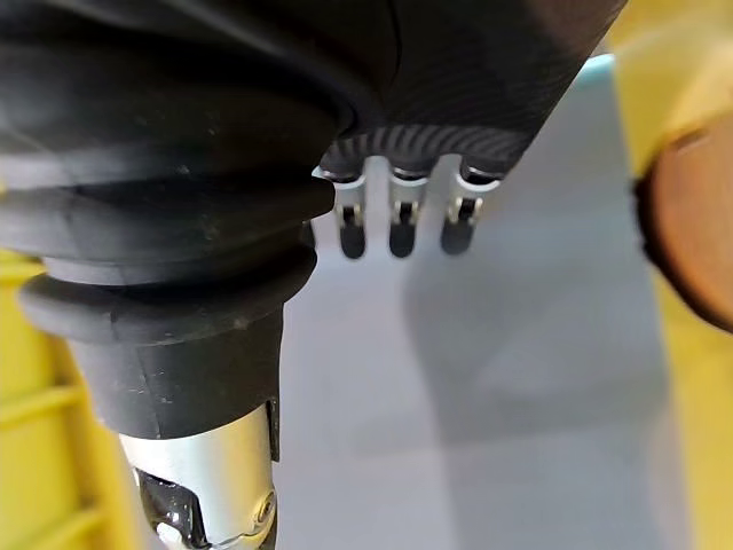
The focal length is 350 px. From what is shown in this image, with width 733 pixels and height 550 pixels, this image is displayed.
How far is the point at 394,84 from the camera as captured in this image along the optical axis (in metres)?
0.076

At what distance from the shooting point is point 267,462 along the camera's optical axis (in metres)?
0.103

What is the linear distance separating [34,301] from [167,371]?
2.5 cm

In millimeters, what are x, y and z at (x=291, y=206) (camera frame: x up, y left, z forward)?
(16, 12, 67)

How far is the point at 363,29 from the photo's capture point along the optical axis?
49 millimetres

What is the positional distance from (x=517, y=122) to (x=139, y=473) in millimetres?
132

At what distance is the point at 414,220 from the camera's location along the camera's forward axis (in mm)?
184

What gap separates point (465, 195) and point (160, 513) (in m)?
0.162

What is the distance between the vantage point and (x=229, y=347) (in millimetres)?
73

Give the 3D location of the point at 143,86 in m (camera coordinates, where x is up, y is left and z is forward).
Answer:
(0.024, 0.025, 0.040)

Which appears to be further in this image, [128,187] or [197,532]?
[197,532]

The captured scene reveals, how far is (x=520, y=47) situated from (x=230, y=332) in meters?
0.079

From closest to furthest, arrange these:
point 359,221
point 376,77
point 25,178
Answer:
point 25,178
point 376,77
point 359,221

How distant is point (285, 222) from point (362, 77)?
0.029 metres

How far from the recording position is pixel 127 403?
0.065m

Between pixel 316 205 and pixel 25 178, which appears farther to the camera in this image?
pixel 316 205

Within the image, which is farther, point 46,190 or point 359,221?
point 359,221

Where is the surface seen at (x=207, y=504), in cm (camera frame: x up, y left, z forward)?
(-5.3, 3.7, 8.7)

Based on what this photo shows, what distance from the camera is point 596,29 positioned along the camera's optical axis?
7.5 cm

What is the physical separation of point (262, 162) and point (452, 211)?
5.60 inches

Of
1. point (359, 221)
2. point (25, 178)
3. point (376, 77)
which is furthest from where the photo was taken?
point (359, 221)

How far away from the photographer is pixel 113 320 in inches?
2.07

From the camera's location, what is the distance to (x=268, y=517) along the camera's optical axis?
10.1 centimetres
